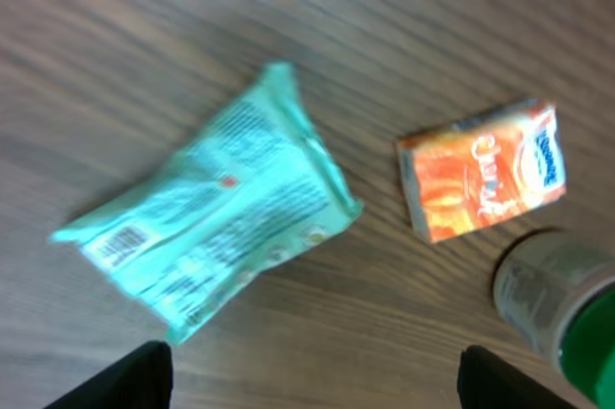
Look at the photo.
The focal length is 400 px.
### How far in front of the tool tip does the orange packet sit along the gripper's pointing direction, ignoring sideways offset? (in centimetres)
11.0

### Estimate depth: the green-lidded jar. (in centimetres)
17.1

### From the end effector's own viewpoint, up or down to point at the orange packet?
up

### Left of the end effector or right of it, where's the orange packet?
right

### The green-lidded jar sits on which side of the fingers, left or right?
right

